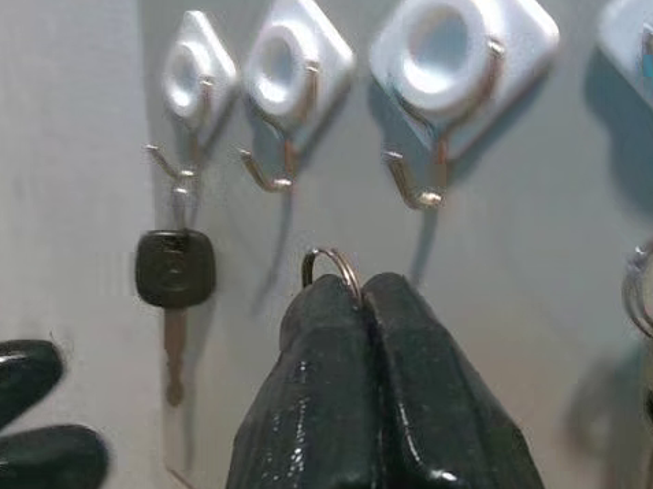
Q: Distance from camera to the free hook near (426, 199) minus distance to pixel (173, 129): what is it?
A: About -10 cm
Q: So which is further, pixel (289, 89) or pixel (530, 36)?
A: Pixel (289, 89)
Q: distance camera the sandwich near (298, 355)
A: Not in view
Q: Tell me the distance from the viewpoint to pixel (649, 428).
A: About 11 cm
